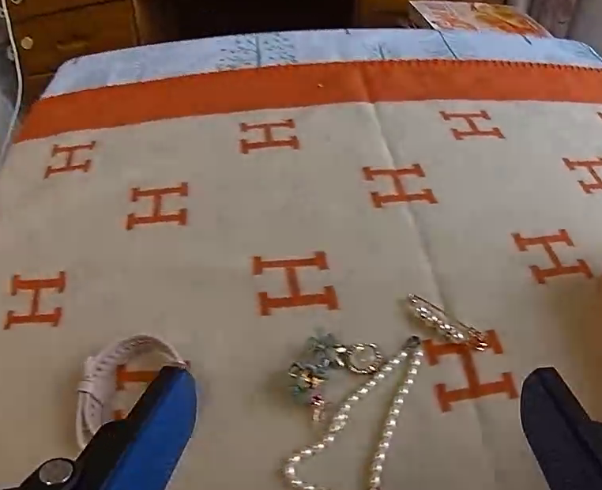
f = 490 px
Guess how far the spot at x=385, y=337 is from the lens.
Maybe 0.264 m.
Tell me the distance between the spot at x=521, y=122 and the spot at x=28, y=90.
It's about 1.147 m.
How far is the spot at x=28, y=90 from me, looking through this camera?
Roughly 1.055 m.
